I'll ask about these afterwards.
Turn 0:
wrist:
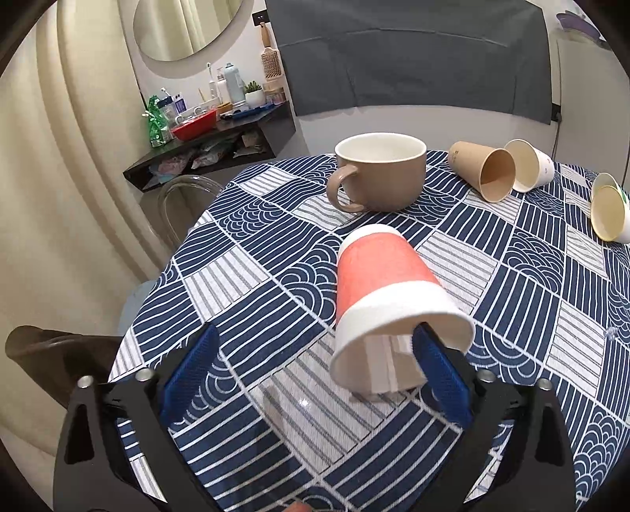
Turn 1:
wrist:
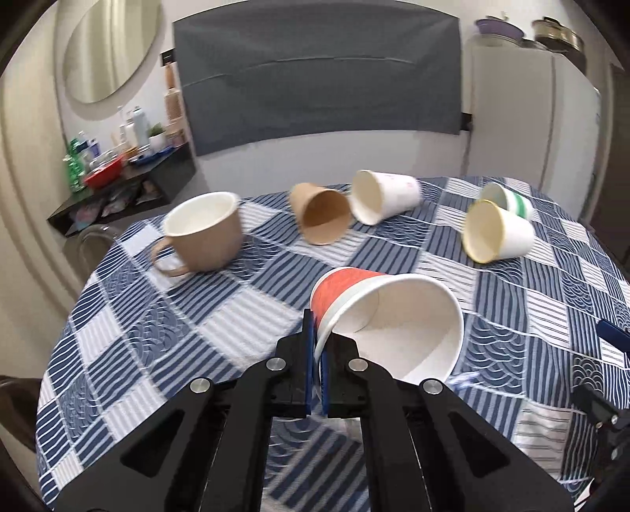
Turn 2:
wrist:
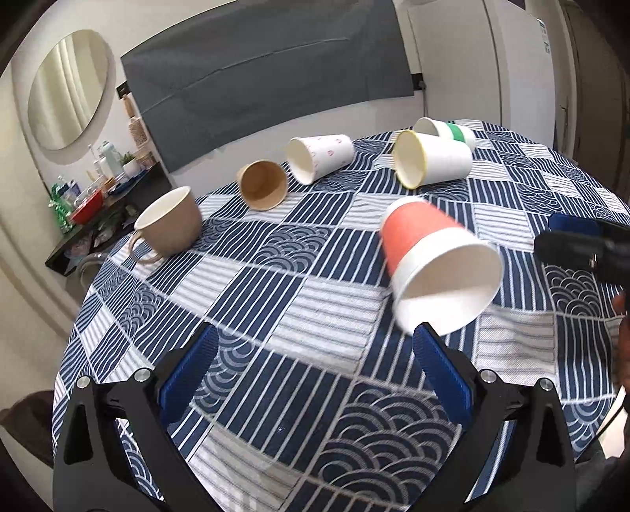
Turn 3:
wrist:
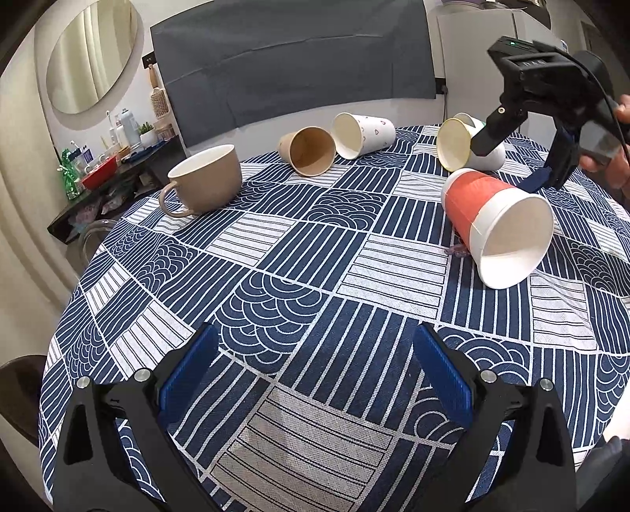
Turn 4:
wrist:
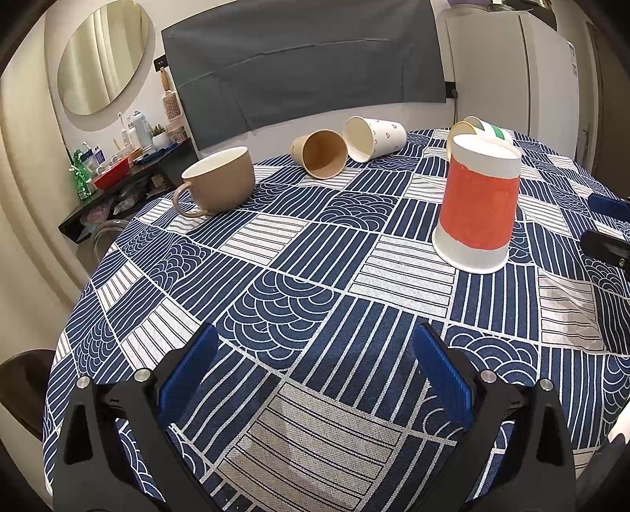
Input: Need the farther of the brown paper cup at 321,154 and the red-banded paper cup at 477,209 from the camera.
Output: The brown paper cup, by depth.
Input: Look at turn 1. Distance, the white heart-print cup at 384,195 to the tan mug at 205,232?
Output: I'd say 8.4 in.
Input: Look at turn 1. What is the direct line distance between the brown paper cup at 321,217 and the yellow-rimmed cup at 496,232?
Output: Around 8.8 in.
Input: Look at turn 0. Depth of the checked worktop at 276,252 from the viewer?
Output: The depth is 9.4 in.
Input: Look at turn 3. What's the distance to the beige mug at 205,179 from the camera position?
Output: Around 10.2 in.
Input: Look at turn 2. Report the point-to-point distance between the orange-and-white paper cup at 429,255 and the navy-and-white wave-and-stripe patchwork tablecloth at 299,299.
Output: They're about 4.7 in apart.
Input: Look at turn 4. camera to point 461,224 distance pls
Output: About 5.8 in from the camera.
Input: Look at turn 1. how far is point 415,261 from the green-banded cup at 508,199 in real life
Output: It's about 7.0 in.
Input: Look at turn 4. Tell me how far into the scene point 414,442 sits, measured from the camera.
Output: It's roughly 3.4 in from the lens.
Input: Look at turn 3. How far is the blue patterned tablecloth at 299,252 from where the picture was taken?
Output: It's about 8.3 in away.
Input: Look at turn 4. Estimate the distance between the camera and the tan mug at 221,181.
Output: Looks like 10.7 in.
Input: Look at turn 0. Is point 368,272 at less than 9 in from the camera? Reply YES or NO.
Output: YES.
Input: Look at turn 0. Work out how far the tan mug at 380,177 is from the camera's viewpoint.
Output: Approximately 8.3 in.
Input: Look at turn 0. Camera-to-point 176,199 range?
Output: Looks like 39.1 in.
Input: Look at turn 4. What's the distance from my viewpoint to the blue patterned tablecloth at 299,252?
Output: I'd say 8.5 in.
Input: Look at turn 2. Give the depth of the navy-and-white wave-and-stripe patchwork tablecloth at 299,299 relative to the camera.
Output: 7.9 in, roughly.
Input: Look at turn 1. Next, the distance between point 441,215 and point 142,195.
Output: Roughly 35.2 in.
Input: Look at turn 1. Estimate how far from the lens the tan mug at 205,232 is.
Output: Maybe 9.1 in.
